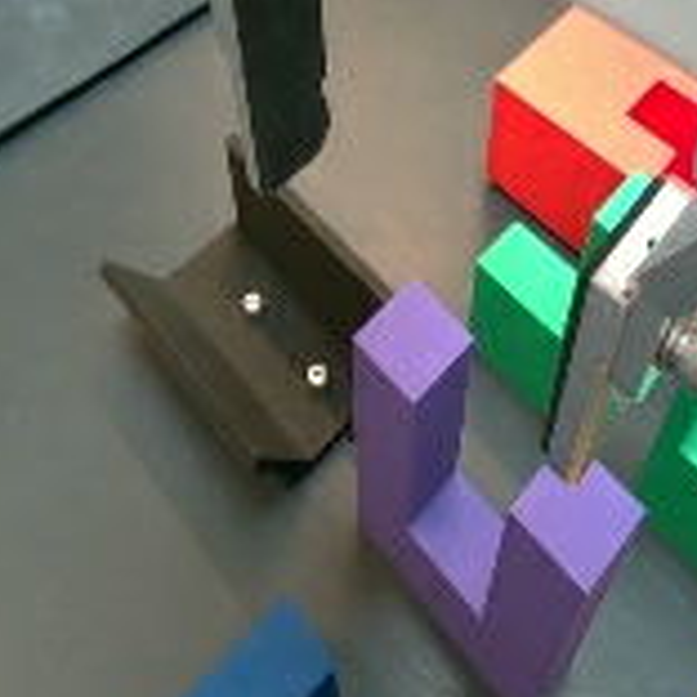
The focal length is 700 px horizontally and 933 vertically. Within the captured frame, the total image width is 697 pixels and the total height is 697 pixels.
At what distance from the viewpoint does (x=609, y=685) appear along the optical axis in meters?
0.28

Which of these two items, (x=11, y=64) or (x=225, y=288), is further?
(x=11, y=64)

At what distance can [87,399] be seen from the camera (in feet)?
1.16

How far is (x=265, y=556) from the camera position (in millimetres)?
309

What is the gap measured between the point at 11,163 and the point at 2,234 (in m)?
0.05

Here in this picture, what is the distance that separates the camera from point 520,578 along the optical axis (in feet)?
0.72

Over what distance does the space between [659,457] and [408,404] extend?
13.1 cm

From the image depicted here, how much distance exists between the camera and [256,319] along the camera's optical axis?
0.37 m

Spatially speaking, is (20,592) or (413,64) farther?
(413,64)

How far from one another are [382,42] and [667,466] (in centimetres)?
30.1

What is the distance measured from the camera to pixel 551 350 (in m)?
0.31

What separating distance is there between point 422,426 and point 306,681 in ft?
0.28

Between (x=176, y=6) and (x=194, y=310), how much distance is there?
20.9cm

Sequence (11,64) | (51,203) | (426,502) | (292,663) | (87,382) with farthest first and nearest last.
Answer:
(11,64) → (51,203) → (87,382) → (426,502) → (292,663)

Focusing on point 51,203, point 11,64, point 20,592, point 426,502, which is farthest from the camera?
point 11,64

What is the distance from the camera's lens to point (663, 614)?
28.9cm

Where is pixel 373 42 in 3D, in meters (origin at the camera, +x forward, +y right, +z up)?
(0.489, 0.017, 0.156)

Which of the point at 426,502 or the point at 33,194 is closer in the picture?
the point at 426,502

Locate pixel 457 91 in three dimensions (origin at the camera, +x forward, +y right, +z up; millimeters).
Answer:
(462, 72, 125)

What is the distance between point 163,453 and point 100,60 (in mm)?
236

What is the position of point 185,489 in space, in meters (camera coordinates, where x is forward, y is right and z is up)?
(0.327, -0.076, -0.050)

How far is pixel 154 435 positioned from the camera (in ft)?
1.12

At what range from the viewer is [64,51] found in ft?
1.52
